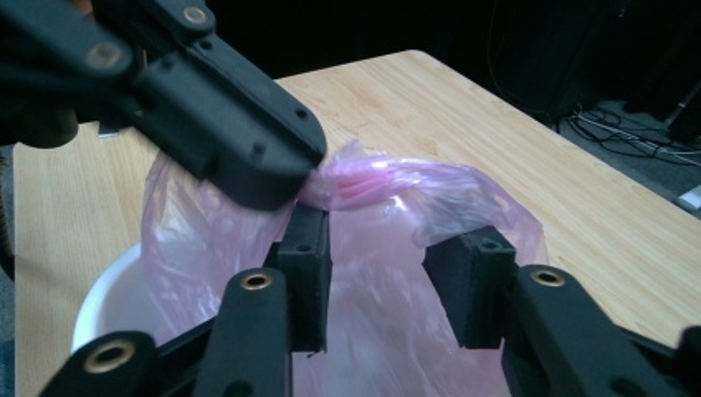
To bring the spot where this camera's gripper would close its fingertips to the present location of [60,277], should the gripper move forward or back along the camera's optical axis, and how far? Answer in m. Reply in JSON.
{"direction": "forward", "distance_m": 0.176}

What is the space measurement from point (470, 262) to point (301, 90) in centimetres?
48.2

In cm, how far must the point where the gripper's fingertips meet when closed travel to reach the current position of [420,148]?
34.3

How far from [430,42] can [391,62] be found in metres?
1.067

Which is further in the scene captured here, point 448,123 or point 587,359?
point 448,123

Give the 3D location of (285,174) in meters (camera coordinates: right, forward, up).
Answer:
(-0.012, 0.066, 0.005)

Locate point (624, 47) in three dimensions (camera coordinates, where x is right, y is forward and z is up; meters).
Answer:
(1.196, 1.548, 0.663)

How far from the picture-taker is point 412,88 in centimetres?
54.2

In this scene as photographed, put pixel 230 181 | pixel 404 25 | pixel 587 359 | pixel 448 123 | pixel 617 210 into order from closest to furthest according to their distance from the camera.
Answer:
pixel 587 359, pixel 230 181, pixel 617 210, pixel 448 123, pixel 404 25

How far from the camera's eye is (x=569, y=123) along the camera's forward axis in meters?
1.720

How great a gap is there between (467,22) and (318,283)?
165.9cm

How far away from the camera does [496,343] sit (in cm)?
8.1

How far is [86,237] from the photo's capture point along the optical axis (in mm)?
316

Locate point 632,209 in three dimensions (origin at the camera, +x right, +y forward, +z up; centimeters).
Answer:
(30.9, 38.9, -1.0)

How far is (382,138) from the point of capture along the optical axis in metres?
0.448

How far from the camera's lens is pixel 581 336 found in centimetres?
5.3

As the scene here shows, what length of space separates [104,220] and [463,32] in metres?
1.547

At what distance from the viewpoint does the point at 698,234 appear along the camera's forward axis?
1.210ft

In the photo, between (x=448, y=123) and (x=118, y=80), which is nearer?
(x=118, y=80)

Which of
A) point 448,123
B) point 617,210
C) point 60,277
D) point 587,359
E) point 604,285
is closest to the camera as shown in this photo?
point 587,359

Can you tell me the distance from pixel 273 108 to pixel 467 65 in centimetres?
174.2

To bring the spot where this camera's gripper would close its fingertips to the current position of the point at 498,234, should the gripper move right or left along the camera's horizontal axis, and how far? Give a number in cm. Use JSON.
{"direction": "right", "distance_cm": 2.5}

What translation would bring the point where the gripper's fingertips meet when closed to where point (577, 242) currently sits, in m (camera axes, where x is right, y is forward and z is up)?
(0.215, 0.237, -0.034)

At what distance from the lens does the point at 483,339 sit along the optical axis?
0.265 feet

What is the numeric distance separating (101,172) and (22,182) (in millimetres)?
70

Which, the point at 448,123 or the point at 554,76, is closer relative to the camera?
the point at 448,123

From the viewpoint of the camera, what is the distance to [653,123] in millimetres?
1753
